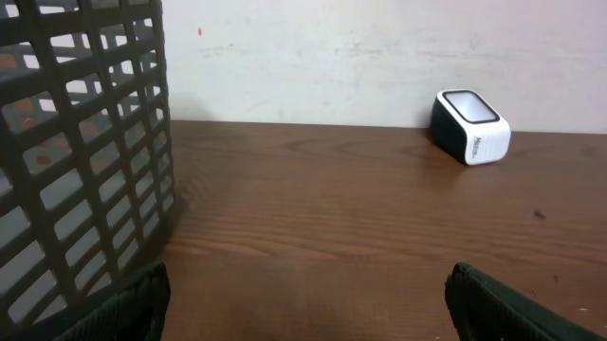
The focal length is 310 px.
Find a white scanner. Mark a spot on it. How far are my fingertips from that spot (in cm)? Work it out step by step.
Where the fingertips would meet: at (302, 279), depth ≈ 9.5 cm
White scanner: at (470, 139), depth ≈ 46.4 cm
Ahead = object depth - fingertip depth = 46.4 - 9.5 = 36.9 cm
Right of the fingertips ≈ 25.1 cm
Down from the fingertips ≈ -8.1 cm
Distance = √(ahead² + right² + down²) = √(36.9² + 25.1² + (-8.1)²) = 45.4 cm
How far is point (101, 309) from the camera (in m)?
0.068
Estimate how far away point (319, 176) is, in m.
0.453
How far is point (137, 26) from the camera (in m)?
0.233
